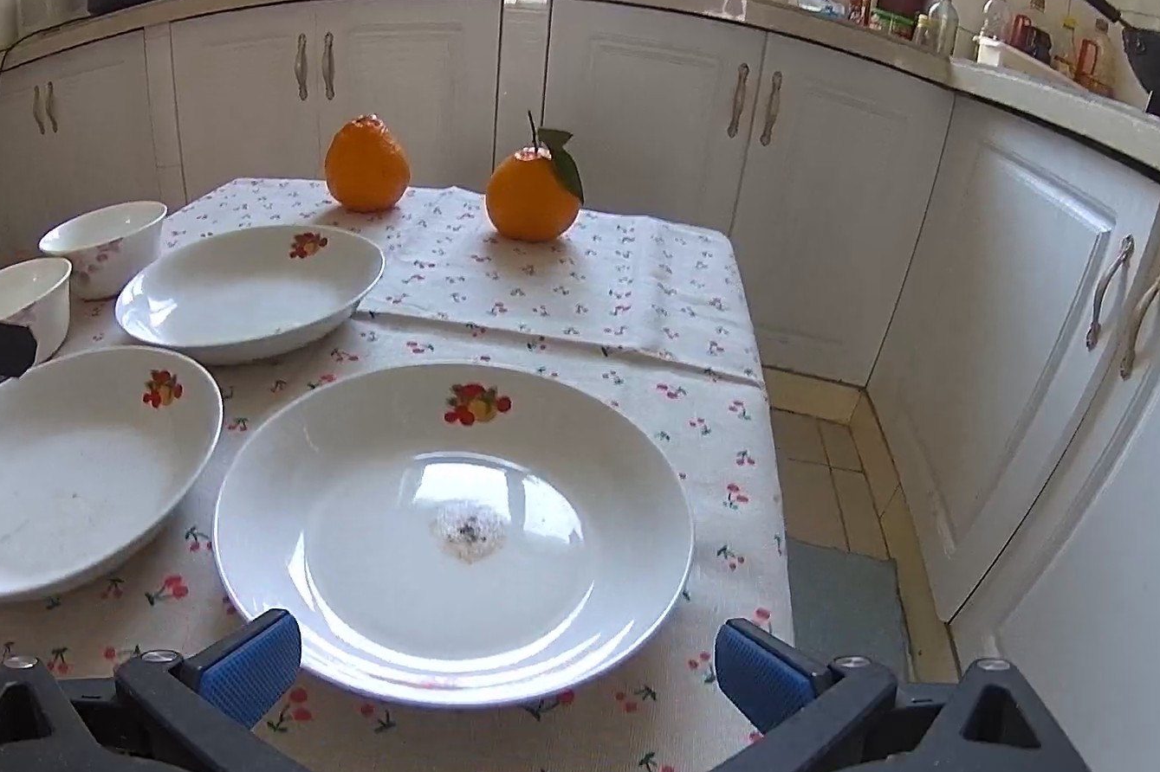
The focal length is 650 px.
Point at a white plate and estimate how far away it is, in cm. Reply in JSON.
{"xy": [486, 543], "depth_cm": 25.7}
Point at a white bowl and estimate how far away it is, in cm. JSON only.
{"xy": [115, 242], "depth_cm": 37.7}
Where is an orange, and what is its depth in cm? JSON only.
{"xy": [366, 164], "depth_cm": 52.6}
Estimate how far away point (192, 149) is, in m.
1.197
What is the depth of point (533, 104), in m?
1.035
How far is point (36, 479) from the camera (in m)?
0.260
